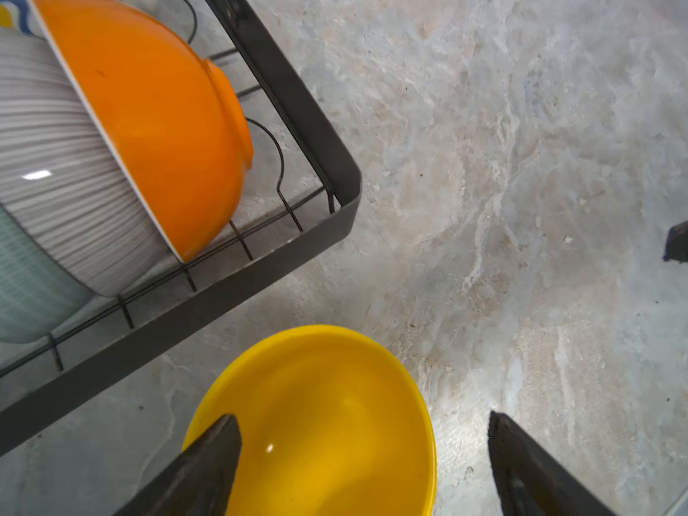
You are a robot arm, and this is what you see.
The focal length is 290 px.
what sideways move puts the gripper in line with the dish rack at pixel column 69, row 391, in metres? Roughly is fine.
Left: 0.12 m.
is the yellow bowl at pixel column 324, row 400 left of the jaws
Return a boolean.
True
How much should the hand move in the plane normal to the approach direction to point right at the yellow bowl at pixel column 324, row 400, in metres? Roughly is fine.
Left: 0.02 m / down: 0.06 m.
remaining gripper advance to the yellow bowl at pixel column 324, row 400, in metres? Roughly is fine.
0.05 m.
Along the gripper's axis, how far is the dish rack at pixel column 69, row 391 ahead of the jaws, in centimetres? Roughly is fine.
2 cm.
